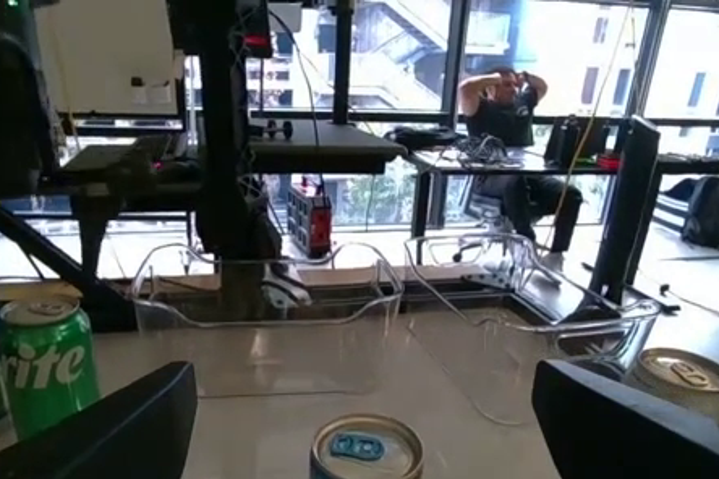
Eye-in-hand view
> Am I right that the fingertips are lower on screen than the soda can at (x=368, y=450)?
No
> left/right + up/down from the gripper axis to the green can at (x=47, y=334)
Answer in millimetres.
Left by 219 millimetres; down by 115 millimetres
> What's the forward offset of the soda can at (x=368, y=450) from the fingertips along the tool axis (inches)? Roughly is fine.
4 inches
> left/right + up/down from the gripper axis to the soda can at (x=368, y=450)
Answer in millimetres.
Right by 12 millimetres; down by 100 millimetres
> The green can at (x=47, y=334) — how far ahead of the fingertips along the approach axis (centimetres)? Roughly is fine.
27 centimetres
